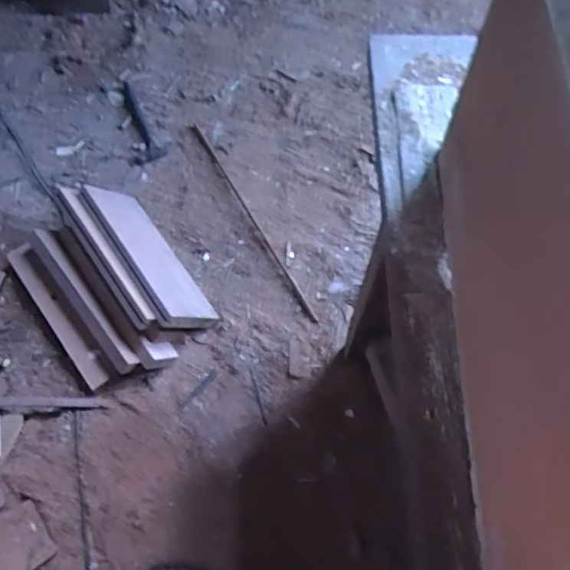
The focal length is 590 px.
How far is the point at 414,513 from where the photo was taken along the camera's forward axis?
667 mm

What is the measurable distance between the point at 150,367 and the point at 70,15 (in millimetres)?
1273

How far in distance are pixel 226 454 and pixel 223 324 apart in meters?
0.312

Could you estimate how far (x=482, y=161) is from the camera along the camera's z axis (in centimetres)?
70.0

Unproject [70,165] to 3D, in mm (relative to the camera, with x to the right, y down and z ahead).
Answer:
(-624, -349, 1709)

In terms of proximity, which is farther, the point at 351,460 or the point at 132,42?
the point at 132,42

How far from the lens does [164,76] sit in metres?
1.865

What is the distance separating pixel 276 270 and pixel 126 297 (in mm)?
394

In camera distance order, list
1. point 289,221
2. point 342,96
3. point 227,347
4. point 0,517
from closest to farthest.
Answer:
1. point 0,517
2. point 227,347
3. point 289,221
4. point 342,96

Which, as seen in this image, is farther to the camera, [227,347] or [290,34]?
[290,34]

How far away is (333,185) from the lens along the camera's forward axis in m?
1.674

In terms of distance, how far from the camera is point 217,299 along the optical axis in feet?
4.885

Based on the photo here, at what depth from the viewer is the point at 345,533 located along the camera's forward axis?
49.67 inches

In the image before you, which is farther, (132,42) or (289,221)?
(132,42)

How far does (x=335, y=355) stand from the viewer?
1.399 metres

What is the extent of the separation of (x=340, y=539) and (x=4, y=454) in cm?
75.8

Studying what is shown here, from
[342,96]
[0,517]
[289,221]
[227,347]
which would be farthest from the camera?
[342,96]

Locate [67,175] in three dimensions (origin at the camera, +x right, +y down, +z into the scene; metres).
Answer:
(-0.628, -0.316, 1.697)

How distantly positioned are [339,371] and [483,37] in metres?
0.856

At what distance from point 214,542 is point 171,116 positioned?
3.932ft

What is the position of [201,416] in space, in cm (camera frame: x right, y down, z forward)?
(-19.7, 31.2, 139.3)

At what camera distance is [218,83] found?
1857mm

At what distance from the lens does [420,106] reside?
0.925 metres
